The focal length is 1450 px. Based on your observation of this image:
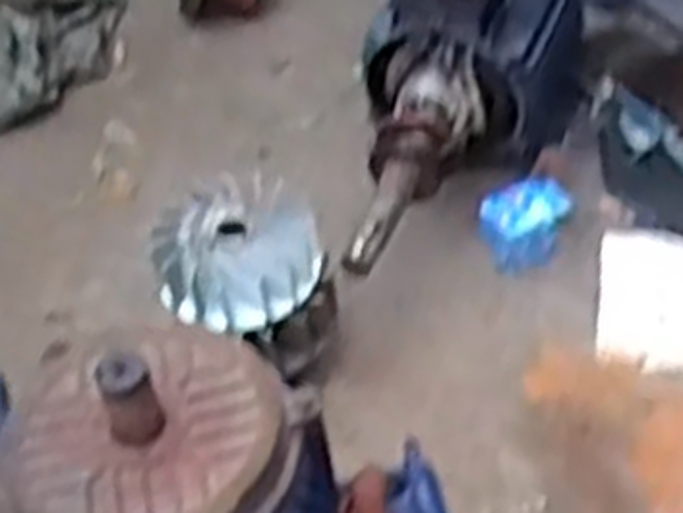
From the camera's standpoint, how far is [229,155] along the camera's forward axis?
1.45 meters

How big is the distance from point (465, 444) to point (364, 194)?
269 mm

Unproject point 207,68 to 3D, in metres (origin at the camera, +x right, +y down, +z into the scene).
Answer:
(-0.144, -0.202, 1.556)

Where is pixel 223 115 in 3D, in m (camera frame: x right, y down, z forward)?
(-0.122, -0.146, 1.493)

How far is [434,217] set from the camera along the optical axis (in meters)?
1.36

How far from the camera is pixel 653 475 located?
116.0 cm

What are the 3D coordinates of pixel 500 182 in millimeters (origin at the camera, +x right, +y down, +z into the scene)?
(149, -69, 1362)

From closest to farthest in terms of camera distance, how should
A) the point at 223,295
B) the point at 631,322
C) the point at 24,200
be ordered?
the point at 223,295 < the point at 631,322 < the point at 24,200

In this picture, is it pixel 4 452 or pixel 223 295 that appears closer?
pixel 4 452

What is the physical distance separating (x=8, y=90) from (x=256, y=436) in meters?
0.83

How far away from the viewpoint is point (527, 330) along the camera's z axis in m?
1.28

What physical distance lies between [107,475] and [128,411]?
35 mm

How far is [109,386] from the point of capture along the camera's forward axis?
2.324ft

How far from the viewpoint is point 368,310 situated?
131.1 centimetres

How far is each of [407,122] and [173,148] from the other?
0.28 meters

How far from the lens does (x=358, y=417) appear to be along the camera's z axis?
121.5 cm

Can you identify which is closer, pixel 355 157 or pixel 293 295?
pixel 293 295

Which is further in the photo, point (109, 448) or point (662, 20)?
point (662, 20)

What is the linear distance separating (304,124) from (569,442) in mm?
445

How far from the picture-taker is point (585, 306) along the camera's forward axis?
1283 mm

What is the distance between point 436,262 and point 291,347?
0.22 meters

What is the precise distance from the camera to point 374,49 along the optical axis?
1.34 metres

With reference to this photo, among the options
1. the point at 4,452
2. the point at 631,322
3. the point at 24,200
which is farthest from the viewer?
the point at 24,200
